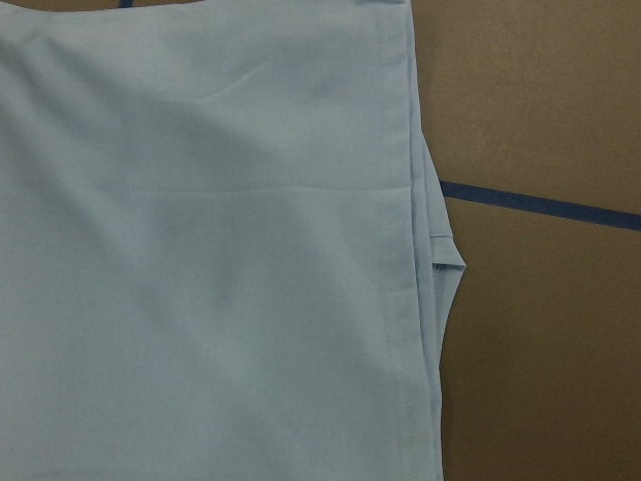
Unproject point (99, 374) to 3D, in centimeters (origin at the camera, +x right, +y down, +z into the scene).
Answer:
(-13.2, 8.0, 28.5)

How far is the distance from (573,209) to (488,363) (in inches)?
4.23

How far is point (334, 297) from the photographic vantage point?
283 millimetres

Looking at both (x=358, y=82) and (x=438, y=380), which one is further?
(x=358, y=82)

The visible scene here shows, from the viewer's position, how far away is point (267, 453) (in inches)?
10.64

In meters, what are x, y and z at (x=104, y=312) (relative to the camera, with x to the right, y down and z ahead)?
(-0.132, 0.044, 0.292)

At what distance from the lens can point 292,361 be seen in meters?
0.279

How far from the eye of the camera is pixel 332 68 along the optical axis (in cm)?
31.6

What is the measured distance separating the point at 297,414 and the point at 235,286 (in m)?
0.083

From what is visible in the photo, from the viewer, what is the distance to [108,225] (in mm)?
301

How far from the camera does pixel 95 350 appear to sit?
288 mm

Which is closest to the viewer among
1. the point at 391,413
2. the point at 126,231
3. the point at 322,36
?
the point at 391,413

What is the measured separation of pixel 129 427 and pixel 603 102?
0.351 metres

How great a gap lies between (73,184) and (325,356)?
0.640 feet

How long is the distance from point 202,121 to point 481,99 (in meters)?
0.181

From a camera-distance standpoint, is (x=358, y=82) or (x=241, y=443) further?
(x=358, y=82)

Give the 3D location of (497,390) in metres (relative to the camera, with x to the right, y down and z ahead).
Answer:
(0.101, 0.086, 0.273)

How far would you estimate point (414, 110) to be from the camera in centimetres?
30.5

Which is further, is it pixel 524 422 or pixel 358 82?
pixel 358 82

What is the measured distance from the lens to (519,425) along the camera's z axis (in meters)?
0.269

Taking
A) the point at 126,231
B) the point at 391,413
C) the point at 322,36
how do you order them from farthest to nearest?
the point at 322,36, the point at 126,231, the point at 391,413

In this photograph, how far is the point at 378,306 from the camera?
0.923ft

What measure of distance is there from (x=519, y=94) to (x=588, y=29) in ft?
0.218
